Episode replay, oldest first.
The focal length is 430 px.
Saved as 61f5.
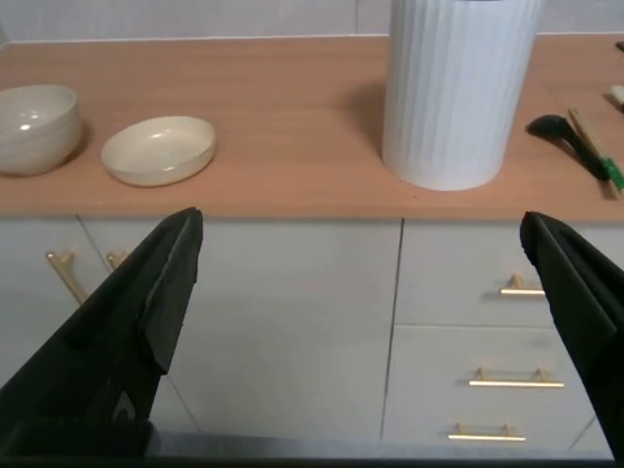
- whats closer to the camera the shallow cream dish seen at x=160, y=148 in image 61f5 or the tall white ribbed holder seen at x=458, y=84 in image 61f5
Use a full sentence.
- Depth-wise, of the shallow cream dish seen at x=160, y=148 in image 61f5 and the tall white ribbed holder seen at x=458, y=84 in image 61f5, the nearer is the tall white ribbed holder.
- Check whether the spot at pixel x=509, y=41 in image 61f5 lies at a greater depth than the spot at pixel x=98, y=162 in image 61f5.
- No.
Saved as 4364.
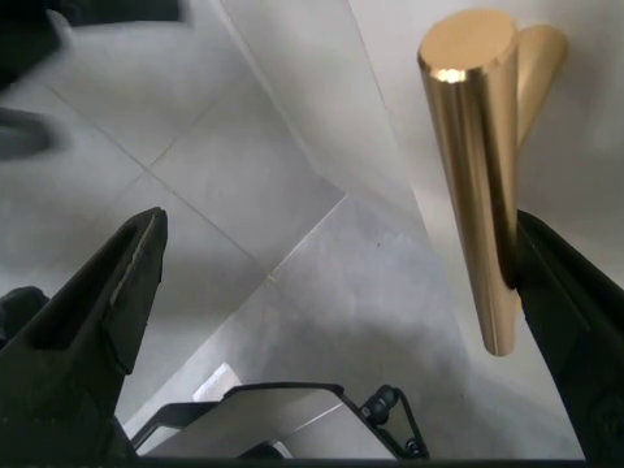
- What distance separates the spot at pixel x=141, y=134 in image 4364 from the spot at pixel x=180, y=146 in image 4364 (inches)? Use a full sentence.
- distance from the spot at pixel x=141, y=134 in image 4364 to the spot at pixel x=180, y=146 in image 4364 is roughly 2.3 inches
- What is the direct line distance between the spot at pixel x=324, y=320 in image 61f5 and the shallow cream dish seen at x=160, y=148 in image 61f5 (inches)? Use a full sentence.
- A straight line from the spot at pixel x=324, y=320 in image 61f5 to the shallow cream dish seen at x=160, y=148 in image 61f5 would be 12.4 inches long.
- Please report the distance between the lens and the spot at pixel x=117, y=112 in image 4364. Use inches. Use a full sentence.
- The depth of the spot at pixel x=117, y=112 in image 4364 is 19.7 inches.
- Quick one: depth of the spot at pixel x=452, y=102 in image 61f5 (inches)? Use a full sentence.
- The camera sees the spot at pixel x=452, y=102 in image 61f5 at a depth of 15.2 inches.
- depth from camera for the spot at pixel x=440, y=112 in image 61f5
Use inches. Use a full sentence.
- The camera sees the spot at pixel x=440, y=112 in image 61f5 at a depth of 15.5 inches.
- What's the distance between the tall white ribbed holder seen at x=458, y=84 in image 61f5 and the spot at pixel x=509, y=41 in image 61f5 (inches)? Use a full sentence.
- A straight line from the tall white ribbed holder seen at x=458, y=84 in image 61f5 to the spot at pixel x=509, y=41 in image 61f5 would be 2.1 inches long.
